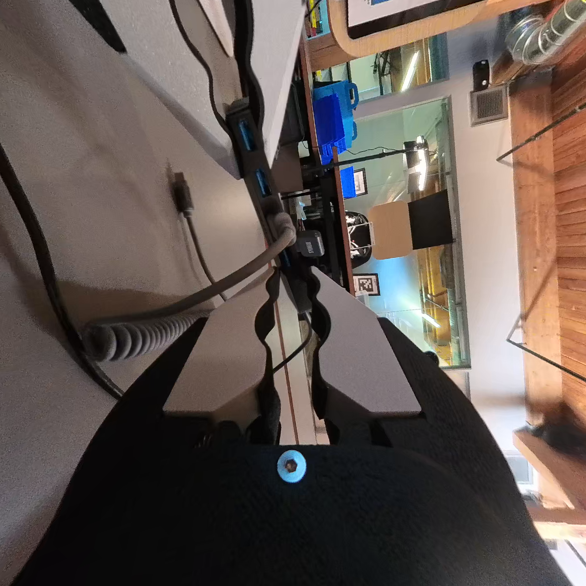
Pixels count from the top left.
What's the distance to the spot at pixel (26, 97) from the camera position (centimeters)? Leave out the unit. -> 11.2
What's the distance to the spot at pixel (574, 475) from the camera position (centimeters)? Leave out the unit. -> 287.3
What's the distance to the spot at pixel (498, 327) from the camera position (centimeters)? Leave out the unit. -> 349.5
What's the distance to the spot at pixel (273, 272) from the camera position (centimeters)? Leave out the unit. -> 12.7
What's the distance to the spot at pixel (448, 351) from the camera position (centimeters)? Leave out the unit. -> 376.9
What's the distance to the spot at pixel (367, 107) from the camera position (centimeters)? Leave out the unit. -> 339.7
